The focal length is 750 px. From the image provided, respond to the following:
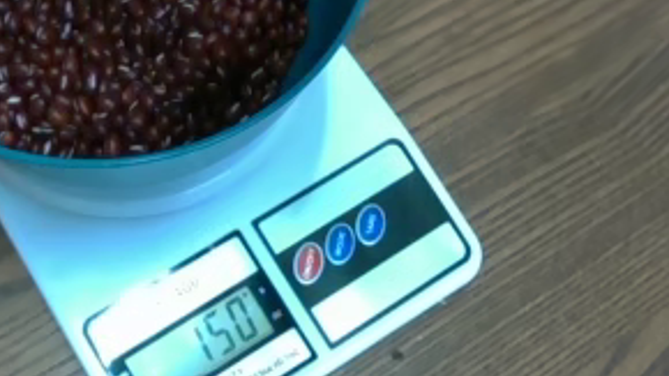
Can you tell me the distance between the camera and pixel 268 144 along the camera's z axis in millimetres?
290

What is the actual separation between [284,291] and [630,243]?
5.86 inches

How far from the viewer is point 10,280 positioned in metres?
0.279

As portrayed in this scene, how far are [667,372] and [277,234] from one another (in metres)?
0.164

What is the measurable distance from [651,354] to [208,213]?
18.4 centimetres

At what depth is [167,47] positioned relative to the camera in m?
0.263

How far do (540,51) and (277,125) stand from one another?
0.432 ft

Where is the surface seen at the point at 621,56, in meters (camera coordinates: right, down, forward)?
(0.126, -0.058, 0.358)

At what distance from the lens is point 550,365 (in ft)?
0.994

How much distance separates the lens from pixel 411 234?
294 millimetres

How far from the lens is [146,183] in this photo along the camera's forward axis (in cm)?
23.2

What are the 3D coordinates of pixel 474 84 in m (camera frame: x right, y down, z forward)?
(0.059, -0.045, 0.341)

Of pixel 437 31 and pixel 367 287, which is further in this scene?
pixel 437 31

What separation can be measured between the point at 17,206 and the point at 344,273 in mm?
126

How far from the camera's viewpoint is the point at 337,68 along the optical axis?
0.308m

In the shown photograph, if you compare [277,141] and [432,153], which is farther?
[432,153]

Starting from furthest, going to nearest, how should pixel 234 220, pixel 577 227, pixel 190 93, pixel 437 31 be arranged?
pixel 437 31 → pixel 577 227 → pixel 234 220 → pixel 190 93

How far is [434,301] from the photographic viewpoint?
29.0 cm

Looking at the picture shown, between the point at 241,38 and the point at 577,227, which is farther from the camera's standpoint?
the point at 577,227

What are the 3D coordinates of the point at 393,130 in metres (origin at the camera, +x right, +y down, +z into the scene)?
(0.022, -0.022, 0.304)

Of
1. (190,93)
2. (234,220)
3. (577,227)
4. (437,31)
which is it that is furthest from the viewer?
(437,31)

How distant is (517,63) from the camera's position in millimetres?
348

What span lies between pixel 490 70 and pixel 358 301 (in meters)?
0.126
